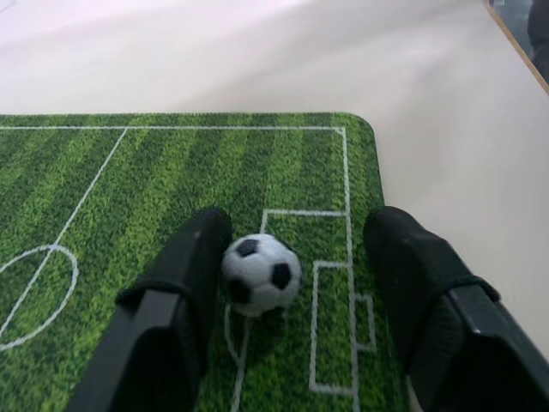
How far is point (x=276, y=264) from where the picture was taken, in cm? Estimated at 8.9 cm.
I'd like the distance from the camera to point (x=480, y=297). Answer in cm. Point (x=480, y=297) sits about 6.3 cm away.
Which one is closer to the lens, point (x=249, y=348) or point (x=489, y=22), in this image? Pretty sure it's point (x=249, y=348).
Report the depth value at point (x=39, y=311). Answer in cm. It's roughly 10.3 cm from the lens.
